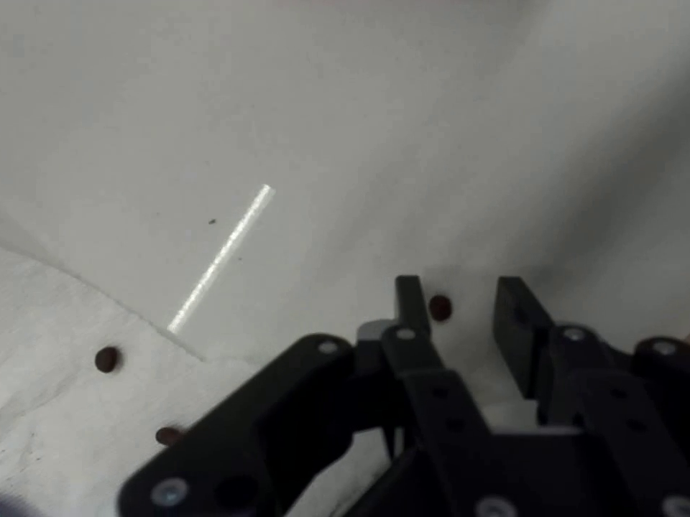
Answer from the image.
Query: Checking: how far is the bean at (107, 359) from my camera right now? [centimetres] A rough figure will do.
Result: Roughly 19 cm.
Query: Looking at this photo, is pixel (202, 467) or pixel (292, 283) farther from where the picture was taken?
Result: That would be pixel (292, 283).
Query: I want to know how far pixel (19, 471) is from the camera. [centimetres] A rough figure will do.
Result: 21 cm, roughly.
